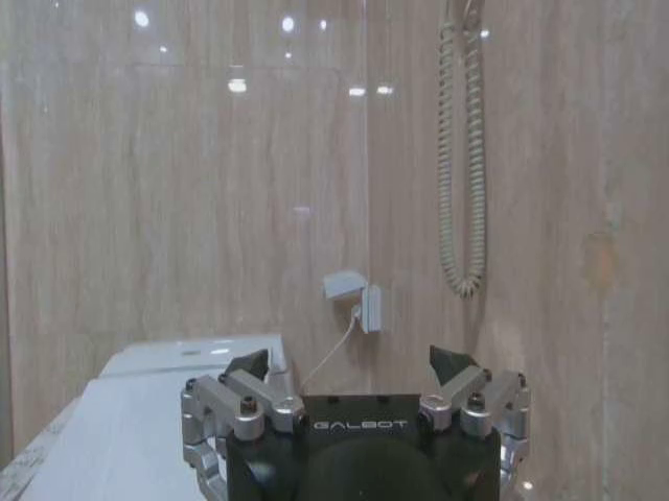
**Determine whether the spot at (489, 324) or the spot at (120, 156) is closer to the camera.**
The spot at (489, 324), it seems.

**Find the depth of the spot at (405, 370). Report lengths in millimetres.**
646 millimetres.

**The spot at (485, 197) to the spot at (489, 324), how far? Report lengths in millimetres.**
98 millimetres

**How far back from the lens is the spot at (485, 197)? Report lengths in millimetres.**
Roughly 350 millimetres from the viewpoint.

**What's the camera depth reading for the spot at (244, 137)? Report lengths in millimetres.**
The depth is 968 millimetres.

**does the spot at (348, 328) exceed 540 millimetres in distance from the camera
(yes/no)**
yes

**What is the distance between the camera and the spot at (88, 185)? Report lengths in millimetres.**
The spot at (88, 185) sits about 897 millimetres away.

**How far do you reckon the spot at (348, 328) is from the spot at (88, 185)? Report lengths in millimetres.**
~763 millimetres

